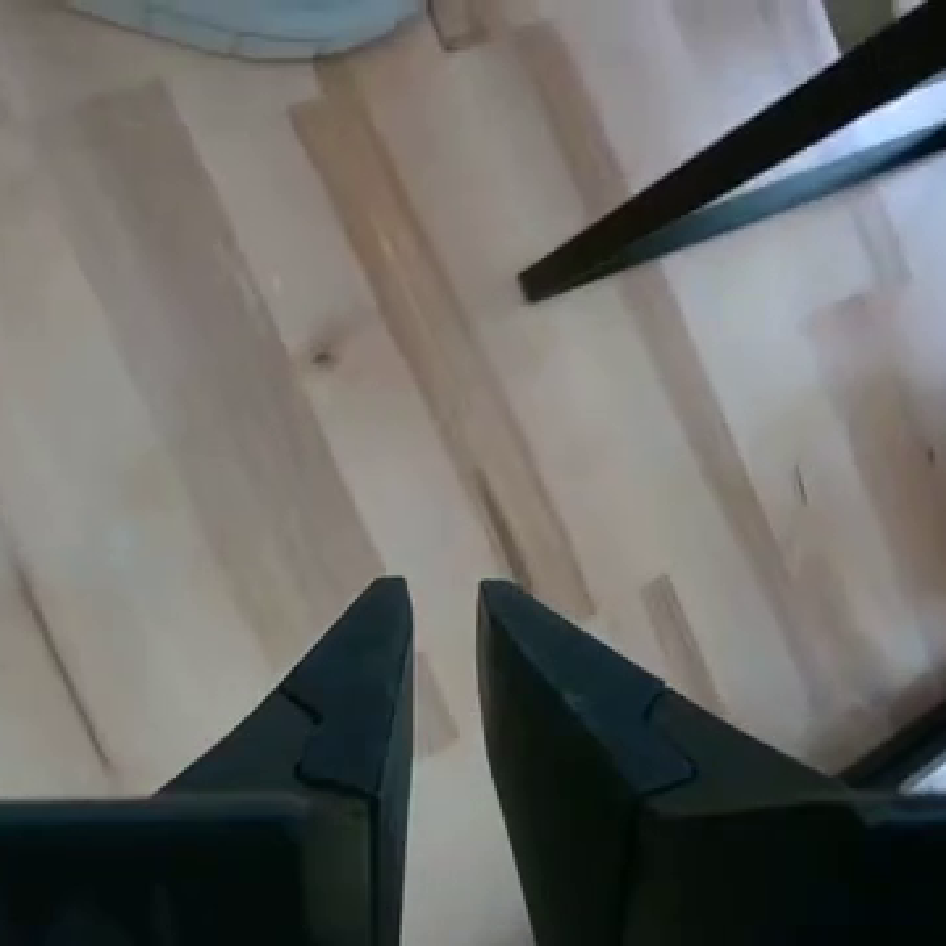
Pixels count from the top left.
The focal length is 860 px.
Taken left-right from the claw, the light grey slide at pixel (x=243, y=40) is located 5.3 cm to the left.
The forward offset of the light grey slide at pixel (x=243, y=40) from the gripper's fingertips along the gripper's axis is 18.8 cm.
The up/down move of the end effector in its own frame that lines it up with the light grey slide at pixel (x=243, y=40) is 8.5 cm up.
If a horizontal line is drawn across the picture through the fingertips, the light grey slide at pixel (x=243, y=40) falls above it.
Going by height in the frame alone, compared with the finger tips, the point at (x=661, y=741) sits lower.
